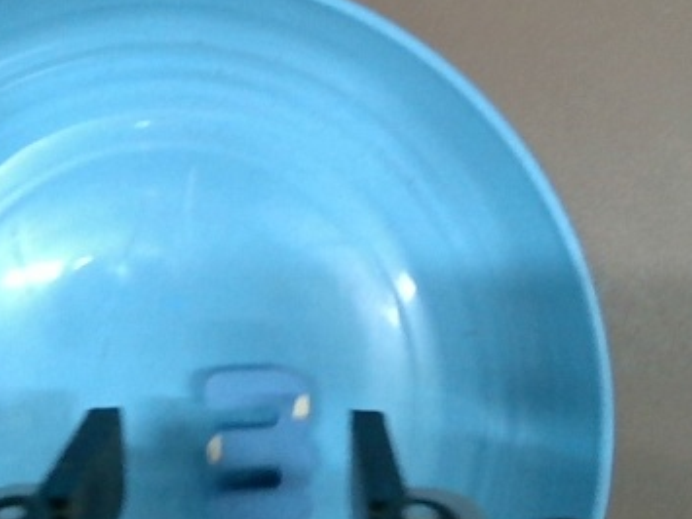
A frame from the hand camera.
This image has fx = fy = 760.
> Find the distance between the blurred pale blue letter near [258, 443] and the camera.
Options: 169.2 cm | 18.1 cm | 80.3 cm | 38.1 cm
18.1 cm
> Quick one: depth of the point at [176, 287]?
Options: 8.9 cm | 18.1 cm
18.1 cm
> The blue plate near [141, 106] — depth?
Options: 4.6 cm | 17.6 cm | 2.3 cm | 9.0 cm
17.6 cm
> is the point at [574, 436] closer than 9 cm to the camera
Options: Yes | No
No
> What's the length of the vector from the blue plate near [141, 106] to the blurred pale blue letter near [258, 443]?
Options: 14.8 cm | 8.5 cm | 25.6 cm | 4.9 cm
8.5 cm
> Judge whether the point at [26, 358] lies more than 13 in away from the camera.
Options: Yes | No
No
